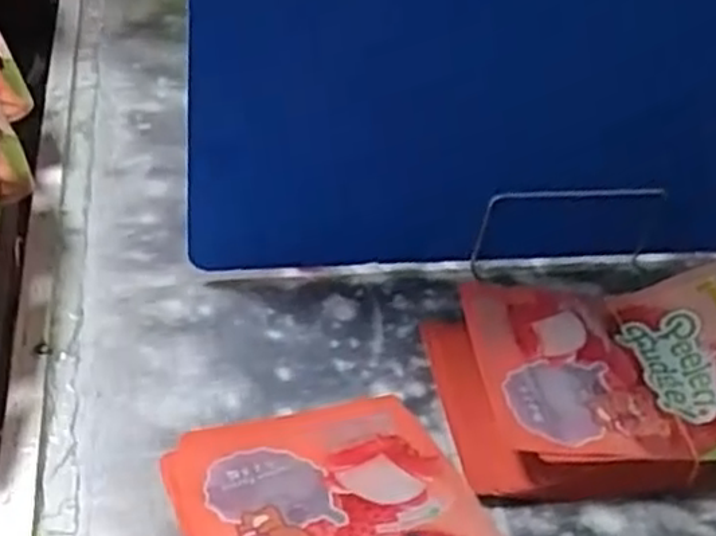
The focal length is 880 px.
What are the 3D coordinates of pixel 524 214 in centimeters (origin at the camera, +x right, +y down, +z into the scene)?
(12.9, -4.0, 71.3)

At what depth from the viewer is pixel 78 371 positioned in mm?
603

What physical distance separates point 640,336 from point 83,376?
1.306ft

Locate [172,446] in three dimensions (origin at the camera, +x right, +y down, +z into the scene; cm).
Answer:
(-12.0, 11.5, 55.2)

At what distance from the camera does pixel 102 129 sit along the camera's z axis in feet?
2.792

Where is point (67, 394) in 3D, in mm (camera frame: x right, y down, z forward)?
(-199, 86, 584)

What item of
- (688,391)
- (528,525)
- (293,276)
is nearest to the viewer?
(528,525)

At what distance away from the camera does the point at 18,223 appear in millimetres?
678

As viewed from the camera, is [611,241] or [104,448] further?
[611,241]

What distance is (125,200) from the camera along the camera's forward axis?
2.498 feet

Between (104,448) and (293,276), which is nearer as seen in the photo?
(104,448)

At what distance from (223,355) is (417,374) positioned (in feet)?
0.464

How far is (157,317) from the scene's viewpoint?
0.657 meters

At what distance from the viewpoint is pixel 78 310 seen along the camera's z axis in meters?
0.645

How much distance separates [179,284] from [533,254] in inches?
11.65

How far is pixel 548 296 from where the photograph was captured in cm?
67.8

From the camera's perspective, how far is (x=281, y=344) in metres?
0.647

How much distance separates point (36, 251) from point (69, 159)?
0.142 metres

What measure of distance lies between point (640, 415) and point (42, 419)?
38.9 centimetres

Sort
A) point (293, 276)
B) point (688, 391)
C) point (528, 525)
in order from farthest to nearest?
point (293, 276) → point (688, 391) → point (528, 525)

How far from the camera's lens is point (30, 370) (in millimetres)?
594

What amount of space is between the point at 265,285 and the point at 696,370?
321 millimetres

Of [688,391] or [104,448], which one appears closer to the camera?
[104,448]
